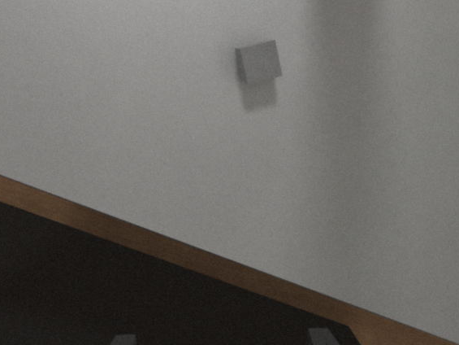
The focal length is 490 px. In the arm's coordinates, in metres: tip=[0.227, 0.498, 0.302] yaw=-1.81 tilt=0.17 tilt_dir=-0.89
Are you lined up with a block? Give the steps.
Block: pixel (258, 62)
Going straight down, the gripper lands at: (176, 119)
Offset right in the picture ≈ 0.060 m
Offset up in the picture ≈ 0.044 m
Picture right, in the arm's axes = (cos(yaw), sin(yaw)) = (cos(-1.81), sin(-1.81)) = (-0.237, -0.972)
Picture up, in the arm's axes = (-sin(yaw), cos(yaw)) = (0.972, -0.237)
Move = offset right × picture right + offset up × picture up = 0.060 × (-0.237, -0.972) + 0.044 × (0.972, -0.237) = (0.029, -0.069) m
Goal = tip + move = (0.227, 0.498) + (0.029, -0.069) = (0.256, 0.429) m
Distance to move = √(0.029² + (-0.069)²) = 0.075 m
Lined up (within 0.02 m)? 0.075 ≥ 0.02, so no
